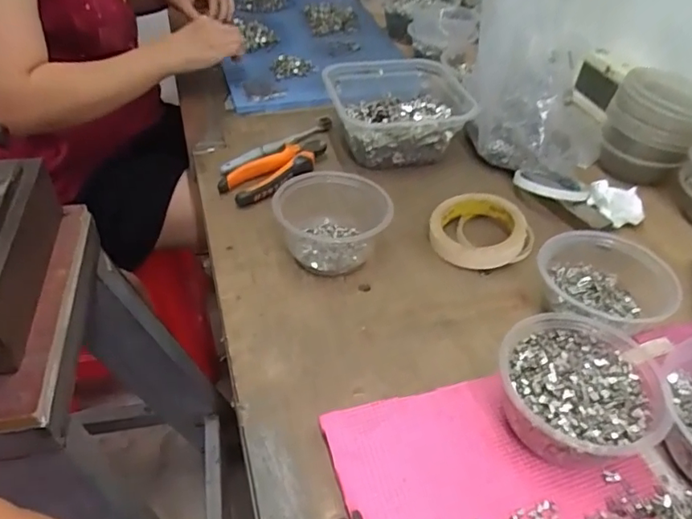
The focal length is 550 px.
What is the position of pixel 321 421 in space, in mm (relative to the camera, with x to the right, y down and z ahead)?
(-18, 122, 416)

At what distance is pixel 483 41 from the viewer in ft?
2.135

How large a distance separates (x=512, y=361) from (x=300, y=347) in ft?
0.582

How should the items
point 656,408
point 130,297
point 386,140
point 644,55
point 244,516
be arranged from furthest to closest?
point 244,516
point 644,55
point 130,297
point 386,140
point 656,408

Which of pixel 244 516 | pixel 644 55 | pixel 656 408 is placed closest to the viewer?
pixel 656 408

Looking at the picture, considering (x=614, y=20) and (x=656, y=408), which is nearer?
(x=656, y=408)

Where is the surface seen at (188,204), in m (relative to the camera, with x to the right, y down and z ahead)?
(-0.260, -0.091, 0.907)

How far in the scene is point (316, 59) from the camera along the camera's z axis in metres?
0.974

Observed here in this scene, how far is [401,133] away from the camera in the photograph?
0.657 m

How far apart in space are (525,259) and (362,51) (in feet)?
1.861

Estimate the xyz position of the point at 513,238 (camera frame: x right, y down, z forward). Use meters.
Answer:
(0.170, -0.022, 0.557)

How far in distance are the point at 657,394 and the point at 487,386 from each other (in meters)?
0.121

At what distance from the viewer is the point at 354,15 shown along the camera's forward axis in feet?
3.385

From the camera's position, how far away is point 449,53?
0.858 meters

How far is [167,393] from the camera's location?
3.171 feet

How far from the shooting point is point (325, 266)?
538 mm

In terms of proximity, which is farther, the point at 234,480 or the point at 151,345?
the point at 234,480

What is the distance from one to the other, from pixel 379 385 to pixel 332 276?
0.128 meters

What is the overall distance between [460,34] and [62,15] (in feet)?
2.053

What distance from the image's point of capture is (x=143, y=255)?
102.4cm

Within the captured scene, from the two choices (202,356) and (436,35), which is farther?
(202,356)

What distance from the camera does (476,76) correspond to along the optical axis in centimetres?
67.8

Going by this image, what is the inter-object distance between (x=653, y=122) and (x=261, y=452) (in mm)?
562
